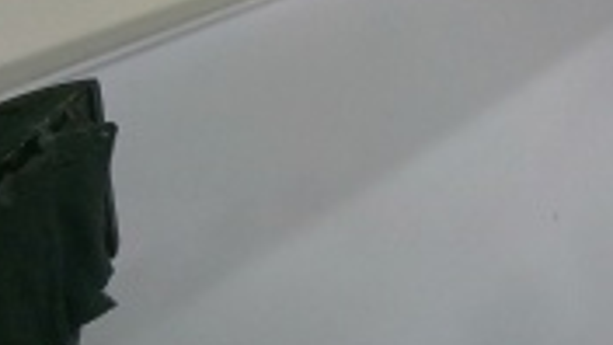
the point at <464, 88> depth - 26 centimetres
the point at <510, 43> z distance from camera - 28 centimetres
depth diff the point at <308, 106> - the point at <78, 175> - 16 centimetres
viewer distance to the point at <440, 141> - 24 centimetres
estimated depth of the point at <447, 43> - 27 centimetres
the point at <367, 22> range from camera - 27 centimetres
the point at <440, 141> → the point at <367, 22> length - 6 centimetres
